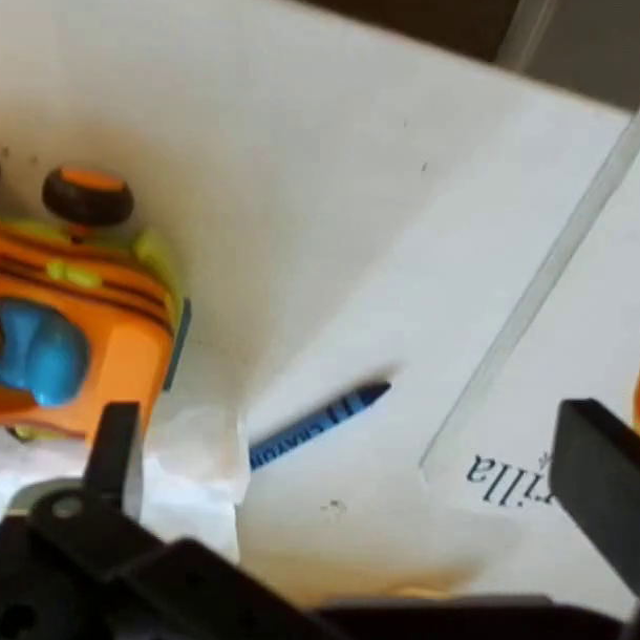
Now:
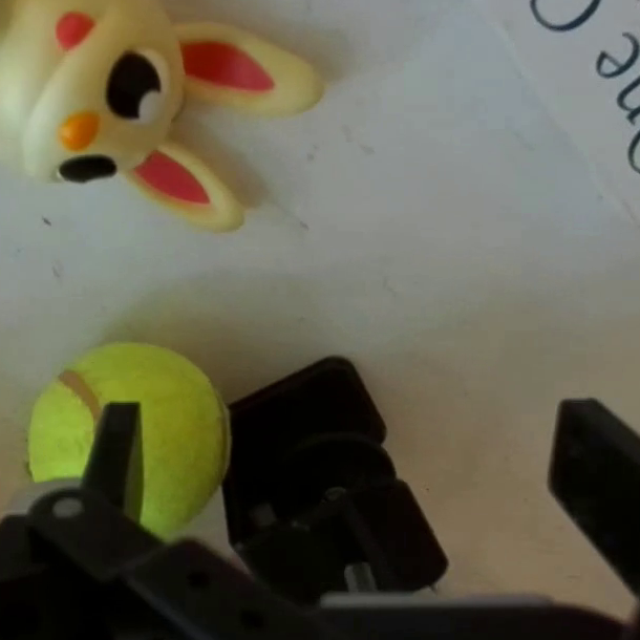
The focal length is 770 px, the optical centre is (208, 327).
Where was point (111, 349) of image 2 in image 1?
out of view
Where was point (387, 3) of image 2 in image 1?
[498, 543]
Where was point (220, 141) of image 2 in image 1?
hidden
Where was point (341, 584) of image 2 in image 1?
out of view
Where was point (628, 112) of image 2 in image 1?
out of view
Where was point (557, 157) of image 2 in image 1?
out of view
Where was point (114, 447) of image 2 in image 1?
on the gripper
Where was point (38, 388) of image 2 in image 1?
out of view
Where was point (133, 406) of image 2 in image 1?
on the gripper
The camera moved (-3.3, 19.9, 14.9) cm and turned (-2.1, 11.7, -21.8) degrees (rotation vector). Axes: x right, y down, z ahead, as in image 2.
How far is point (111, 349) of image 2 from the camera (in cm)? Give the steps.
Same point in image 1: out of view, so can't triangulate
Depth by eye ~ 23.5 cm
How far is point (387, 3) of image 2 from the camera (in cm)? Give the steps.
Same point in image 1: (498, 543)
Lens distortion: small
With the camera's turn undone = (498, 543) rotated by (2.1, -11.7, 21.8) degrees = (242, 563)
Shift in y = 563 - 3 = 560 px
Pixels from centre = 563 - 327 = 236 px
Depth = (focal length * move down - pixels from centre * move ahead) / shift = (770 * 19.9 - 236 * 14.9) / 560 = (15323 - 3516.4) / 560 = 11806.6 / 560 = 21.1 cm
